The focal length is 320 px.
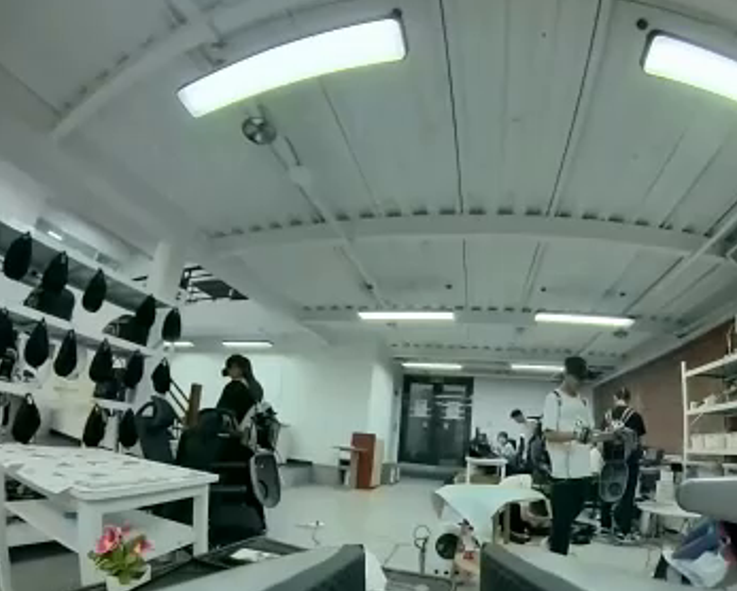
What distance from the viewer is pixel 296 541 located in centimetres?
228.0

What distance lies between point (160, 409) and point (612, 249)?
3.694 metres

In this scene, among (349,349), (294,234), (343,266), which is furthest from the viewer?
(349,349)

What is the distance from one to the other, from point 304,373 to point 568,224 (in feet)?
14.030

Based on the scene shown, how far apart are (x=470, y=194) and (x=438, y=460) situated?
148.59 inches

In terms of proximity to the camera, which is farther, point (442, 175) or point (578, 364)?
point (442, 175)

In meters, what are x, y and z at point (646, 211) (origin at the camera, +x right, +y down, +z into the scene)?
(2.151, -0.822, 2.077)

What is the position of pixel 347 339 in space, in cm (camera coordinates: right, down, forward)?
(-34.0, 67.2, 507.7)

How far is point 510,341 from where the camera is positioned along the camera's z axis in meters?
4.558

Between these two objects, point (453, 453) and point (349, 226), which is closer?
point (349, 226)

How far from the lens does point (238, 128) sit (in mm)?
2256

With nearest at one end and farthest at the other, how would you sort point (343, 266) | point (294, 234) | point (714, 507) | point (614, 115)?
1. point (714, 507)
2. point (614, 115)
3. point (294, 234)
4. point (343, 266)

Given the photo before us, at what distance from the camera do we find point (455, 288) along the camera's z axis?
13.040 feet

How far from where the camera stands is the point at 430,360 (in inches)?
188.23

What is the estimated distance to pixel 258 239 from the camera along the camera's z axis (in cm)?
339.6

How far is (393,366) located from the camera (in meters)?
5.090

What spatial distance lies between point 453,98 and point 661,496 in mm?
4349

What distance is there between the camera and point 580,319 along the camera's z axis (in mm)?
3166

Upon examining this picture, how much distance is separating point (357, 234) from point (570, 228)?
1814 millimetres

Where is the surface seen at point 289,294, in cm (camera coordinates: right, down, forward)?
(-113.6, -3.4, 477.5)

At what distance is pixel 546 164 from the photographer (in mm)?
2063

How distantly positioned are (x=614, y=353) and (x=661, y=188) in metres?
3.509

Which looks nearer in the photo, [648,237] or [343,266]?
[648,237]
